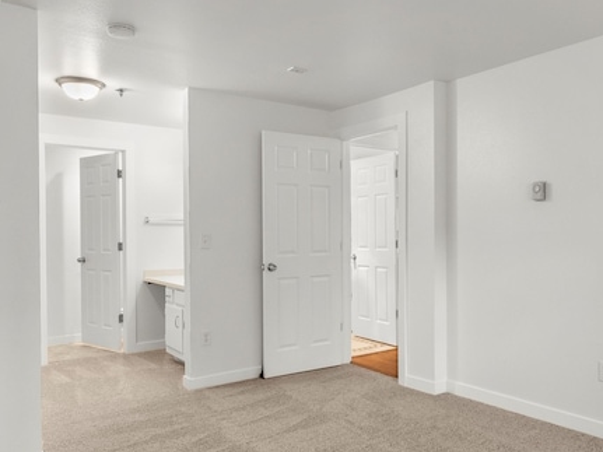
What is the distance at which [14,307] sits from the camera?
2.80 meters

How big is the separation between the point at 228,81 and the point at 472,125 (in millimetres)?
1820

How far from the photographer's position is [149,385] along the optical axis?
4.47m

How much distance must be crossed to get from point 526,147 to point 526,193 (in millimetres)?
304

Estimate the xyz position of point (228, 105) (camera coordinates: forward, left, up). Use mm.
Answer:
(4559, 584, 975)

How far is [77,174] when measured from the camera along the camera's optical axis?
6.54 m

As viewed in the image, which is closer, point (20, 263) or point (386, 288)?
point (20, 263)

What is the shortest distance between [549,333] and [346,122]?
2530 mm

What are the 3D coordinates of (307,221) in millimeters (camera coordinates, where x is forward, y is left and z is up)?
(4823, -54, 34)

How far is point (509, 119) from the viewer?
12.1 ft

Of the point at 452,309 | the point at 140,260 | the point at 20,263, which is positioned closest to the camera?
the point at 20,263

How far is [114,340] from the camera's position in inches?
225

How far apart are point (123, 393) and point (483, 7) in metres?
3.61

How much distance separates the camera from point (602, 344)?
3118mm

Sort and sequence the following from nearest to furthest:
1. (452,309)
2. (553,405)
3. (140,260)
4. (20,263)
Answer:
(20,263) < (553,405) < (452,309) < (140,260)

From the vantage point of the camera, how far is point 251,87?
4326 millimetres

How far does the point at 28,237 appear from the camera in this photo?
9.35ft

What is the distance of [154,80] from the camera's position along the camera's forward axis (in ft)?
13.6

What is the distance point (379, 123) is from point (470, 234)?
1239mm

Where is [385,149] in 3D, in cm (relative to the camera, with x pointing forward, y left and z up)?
(583, -90, 81)

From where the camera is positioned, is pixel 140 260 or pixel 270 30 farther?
pixel 140 260

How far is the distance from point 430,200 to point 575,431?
183 centimetres

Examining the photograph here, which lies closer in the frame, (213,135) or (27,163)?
(27,163)
